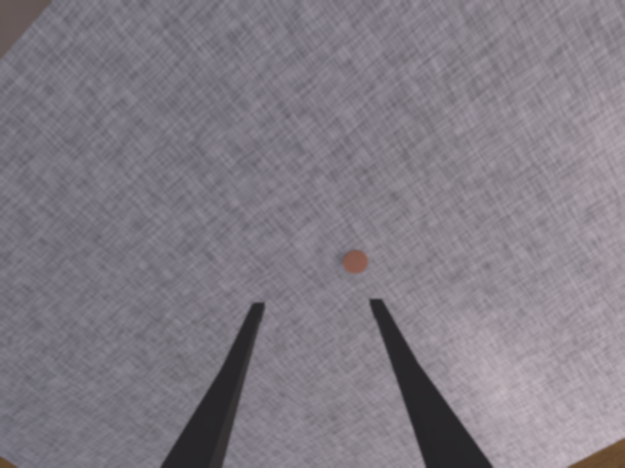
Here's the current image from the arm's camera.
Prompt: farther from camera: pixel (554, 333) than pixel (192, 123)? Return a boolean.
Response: true

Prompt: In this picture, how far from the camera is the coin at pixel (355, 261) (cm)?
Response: around 28.3 centimeters

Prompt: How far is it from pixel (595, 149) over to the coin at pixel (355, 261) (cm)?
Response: around 22.7 centimeters

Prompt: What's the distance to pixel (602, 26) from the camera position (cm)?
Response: around 23.1 centimeters

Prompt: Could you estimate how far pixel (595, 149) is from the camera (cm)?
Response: around 25.9 centimeters

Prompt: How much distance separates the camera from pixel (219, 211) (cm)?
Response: around 26.8 centimeters

